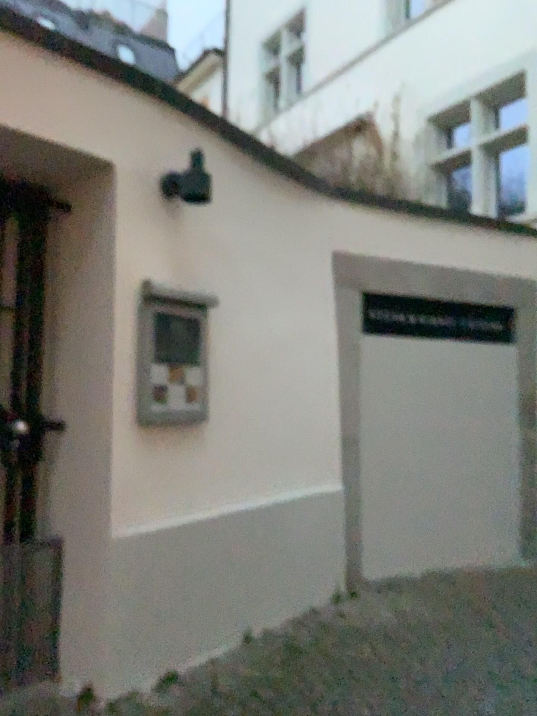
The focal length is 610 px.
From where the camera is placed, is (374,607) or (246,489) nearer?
(246,489)

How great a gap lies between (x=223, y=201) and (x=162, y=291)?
0.71m

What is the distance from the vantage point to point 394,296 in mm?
4133

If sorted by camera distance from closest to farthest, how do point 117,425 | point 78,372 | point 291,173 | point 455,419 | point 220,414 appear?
point 117,425 → point 78,372 → point 220,414 → point 291,173 → point 455,419

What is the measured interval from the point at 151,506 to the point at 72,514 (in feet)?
1.10

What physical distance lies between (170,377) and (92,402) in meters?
0.33

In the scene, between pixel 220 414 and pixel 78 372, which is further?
pixel 220 414

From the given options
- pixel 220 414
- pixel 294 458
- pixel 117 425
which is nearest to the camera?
pixel 117 425

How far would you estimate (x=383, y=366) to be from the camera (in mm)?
4016

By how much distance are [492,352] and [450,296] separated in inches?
21.8

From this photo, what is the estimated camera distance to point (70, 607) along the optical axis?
97.8 inches

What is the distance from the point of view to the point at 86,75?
7.76 feet

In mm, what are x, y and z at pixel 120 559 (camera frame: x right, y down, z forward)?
(-574, 817, 2363)

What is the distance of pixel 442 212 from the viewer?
443 cm

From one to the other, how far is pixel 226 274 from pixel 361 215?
4.50 feet

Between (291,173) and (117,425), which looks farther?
(291,173)

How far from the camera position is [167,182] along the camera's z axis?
101 inches

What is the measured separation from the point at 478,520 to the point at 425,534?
497 mm

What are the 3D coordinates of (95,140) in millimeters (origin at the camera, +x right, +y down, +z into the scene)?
(-676, -826, 2375)

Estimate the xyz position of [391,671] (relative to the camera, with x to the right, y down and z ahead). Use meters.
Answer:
(0.56, 1.44, 2.71)

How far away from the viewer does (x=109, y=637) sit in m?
2.34

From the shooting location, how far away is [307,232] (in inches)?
144

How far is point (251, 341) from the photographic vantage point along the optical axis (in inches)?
122
